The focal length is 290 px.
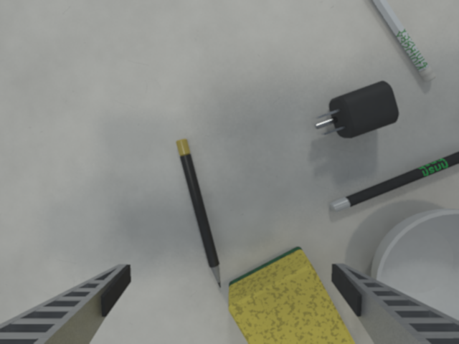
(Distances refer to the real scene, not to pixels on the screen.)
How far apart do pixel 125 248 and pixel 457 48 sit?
12.26 inches

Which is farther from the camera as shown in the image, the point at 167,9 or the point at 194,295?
the point at 194,295

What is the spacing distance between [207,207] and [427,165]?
0.180m

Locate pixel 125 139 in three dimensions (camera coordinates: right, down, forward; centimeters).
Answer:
(-8.4, -2.7, 23.3)

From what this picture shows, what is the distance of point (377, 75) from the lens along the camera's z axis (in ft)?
0.742

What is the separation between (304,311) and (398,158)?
0.142 m

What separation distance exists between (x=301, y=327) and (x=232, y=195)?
11.0 cm

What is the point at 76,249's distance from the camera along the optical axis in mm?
245

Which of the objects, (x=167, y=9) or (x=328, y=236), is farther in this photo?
(x=328, y=236)

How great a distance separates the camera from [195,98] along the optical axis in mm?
229

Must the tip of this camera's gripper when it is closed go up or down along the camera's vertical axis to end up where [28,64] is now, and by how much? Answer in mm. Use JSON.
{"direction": "up", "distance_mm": 134}

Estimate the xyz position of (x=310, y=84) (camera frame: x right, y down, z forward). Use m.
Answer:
(0.065, -0.069, 0.227)

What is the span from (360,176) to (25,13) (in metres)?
0.296

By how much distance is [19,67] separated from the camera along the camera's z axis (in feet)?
0.746

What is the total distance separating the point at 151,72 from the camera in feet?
0.745

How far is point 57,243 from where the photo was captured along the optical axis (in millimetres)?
244

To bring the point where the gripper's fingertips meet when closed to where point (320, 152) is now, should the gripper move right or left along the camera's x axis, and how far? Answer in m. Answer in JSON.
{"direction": "right", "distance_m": 0.073}

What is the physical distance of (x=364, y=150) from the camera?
9.17 inches

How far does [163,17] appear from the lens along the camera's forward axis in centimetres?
22.2

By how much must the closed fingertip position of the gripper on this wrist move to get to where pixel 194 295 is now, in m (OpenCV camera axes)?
(-0.031, 0.058, 0.108)

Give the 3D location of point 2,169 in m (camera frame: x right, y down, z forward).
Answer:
(-0.188, -0.002, 0.237)

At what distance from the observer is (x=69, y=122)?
23.2 cm

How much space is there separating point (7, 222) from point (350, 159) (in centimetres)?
29.1

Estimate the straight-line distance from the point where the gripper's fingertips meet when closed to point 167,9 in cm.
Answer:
19.9
